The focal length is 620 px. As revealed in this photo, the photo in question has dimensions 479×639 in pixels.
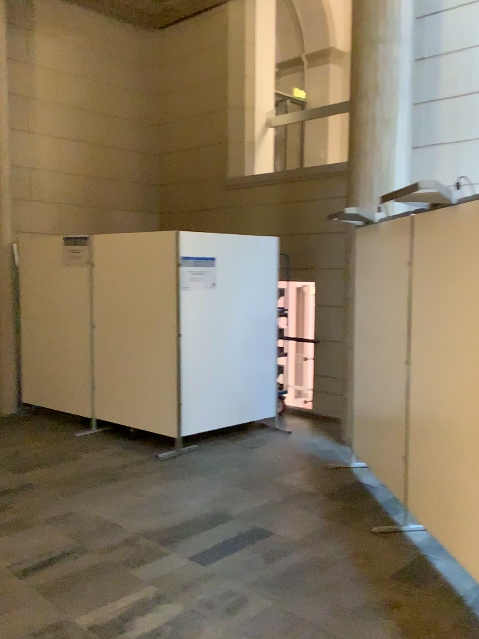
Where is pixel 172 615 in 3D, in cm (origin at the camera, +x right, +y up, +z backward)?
(-31, -136, -284)

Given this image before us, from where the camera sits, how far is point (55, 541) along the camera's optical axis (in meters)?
3.58

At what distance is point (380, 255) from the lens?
14.0 ft

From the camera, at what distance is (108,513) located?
401 cm

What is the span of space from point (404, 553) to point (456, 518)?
48cm

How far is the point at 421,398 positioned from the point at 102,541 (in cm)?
204

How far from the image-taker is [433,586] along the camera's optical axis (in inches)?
122

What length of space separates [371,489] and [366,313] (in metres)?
1.27

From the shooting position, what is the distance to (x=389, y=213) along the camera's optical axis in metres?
3.98

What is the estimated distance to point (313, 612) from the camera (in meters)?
2.86

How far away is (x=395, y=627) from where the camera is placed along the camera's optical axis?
2.75 meters

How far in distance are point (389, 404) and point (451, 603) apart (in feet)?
4.81

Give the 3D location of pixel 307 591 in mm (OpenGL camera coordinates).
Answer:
(336, -1345, -3045)

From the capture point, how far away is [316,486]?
4526mm

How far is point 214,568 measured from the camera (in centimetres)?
328

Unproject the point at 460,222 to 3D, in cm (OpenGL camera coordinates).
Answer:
(111, 49, -312)
